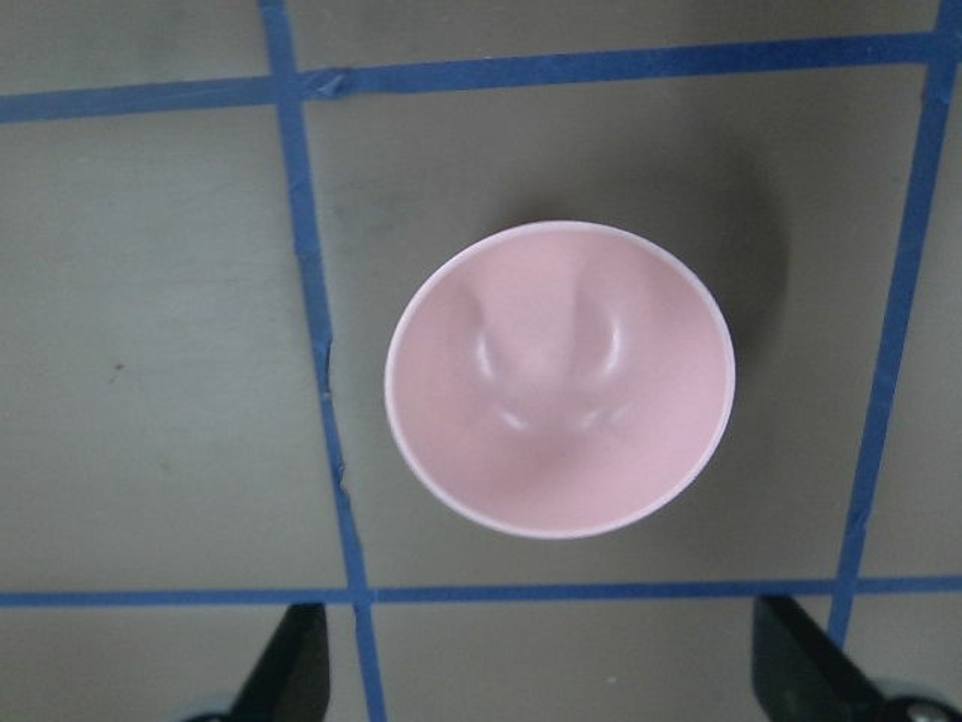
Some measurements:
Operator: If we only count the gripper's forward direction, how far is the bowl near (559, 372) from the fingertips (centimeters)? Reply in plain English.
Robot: Only counting the approach direction, the bowl near (559, 372) is forward of the fingertip plane by 13.8 cm.
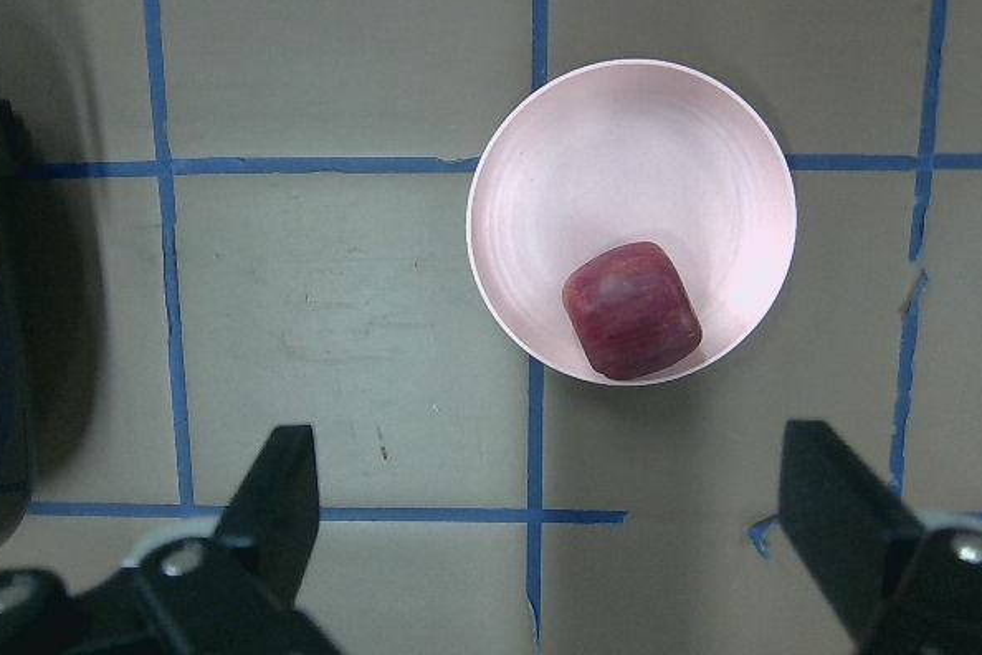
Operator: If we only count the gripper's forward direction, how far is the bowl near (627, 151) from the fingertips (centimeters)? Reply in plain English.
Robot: Only counting the approach direction, the bowl near (627, 151) is forward of the fingertip plane by 33.7 cm.
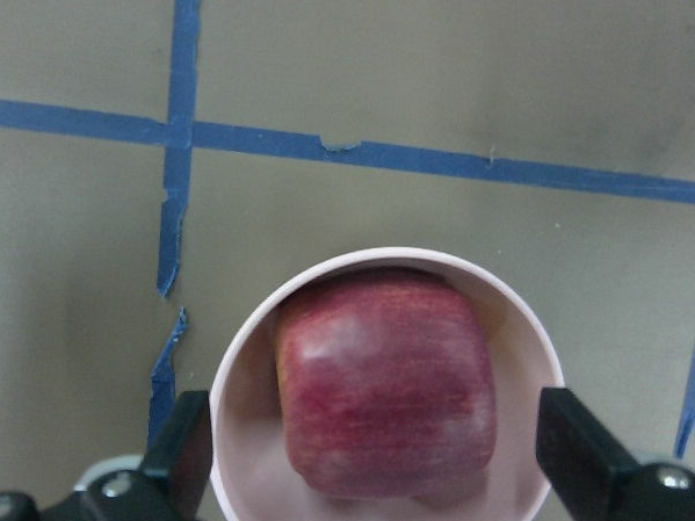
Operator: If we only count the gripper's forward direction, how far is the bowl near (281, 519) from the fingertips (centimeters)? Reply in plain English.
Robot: Only counting the approach direction, the bowl near (281, 519) is forward of the fingertip plane by 2.5 cm.
